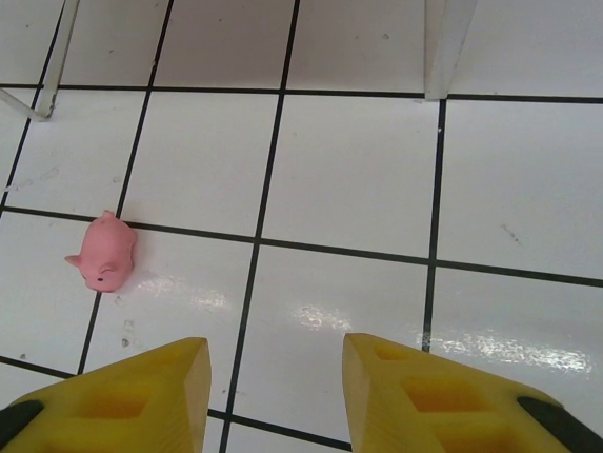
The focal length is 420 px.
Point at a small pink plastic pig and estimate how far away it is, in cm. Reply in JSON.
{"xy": [103, 260], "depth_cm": 24.7}
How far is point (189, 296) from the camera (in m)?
0.254
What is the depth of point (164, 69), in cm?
30.4
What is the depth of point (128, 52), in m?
0.316
